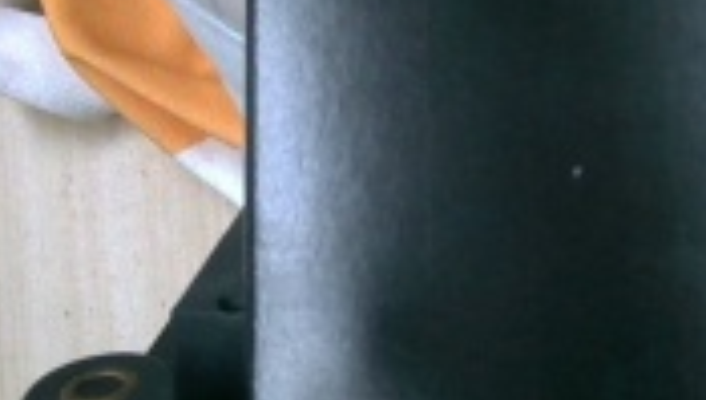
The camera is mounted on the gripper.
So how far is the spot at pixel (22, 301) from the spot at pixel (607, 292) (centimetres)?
20.2 centimetres
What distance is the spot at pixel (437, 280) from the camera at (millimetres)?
67 millimetres
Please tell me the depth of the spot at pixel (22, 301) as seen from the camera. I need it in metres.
0.238 metres
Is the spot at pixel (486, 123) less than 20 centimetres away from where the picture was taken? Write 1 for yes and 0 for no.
1
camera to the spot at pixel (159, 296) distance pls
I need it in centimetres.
23.5 centimetres
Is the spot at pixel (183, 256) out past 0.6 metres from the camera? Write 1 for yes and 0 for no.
0
